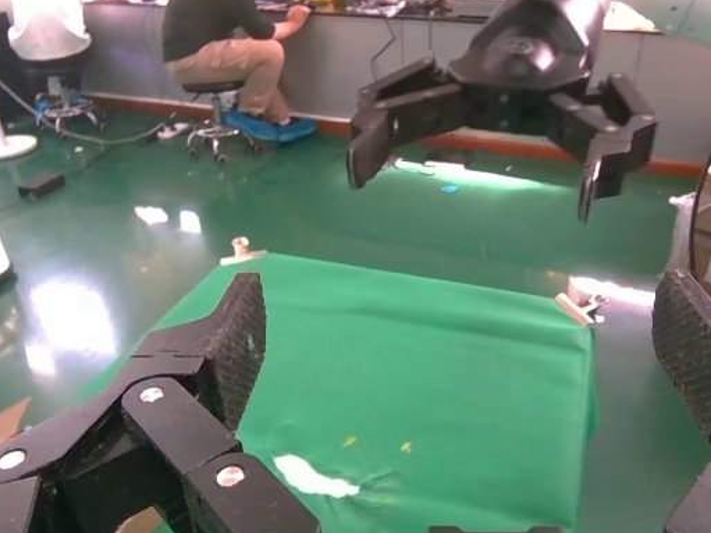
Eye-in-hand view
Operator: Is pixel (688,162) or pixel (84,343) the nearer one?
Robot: pixel (84,343)
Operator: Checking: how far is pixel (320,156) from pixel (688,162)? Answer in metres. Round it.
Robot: 2.1 m
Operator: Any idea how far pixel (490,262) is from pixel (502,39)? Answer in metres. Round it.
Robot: 2.4 m
